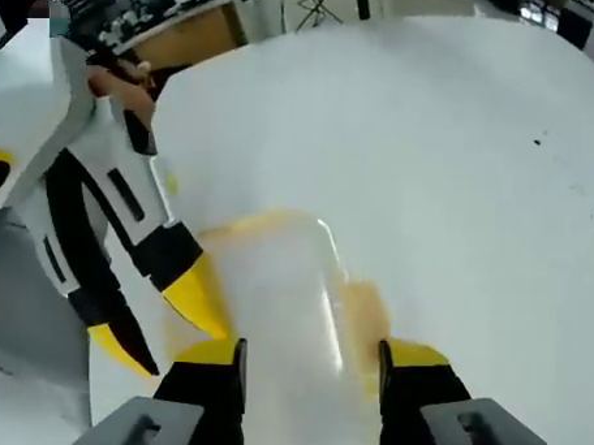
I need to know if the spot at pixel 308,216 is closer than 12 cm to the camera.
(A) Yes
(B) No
(B) No

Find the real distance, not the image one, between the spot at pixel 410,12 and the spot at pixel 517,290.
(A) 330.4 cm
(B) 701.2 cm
(A) 330.4 cm

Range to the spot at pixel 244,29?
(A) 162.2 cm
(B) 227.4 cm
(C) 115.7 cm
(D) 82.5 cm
(A) 162.2 cm

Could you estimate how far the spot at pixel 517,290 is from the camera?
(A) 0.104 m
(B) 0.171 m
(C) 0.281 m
(B) 0.171 m

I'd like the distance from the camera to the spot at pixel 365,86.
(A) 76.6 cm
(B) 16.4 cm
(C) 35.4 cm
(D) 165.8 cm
(C) 35.4 cm

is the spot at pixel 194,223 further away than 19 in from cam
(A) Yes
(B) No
(B) No

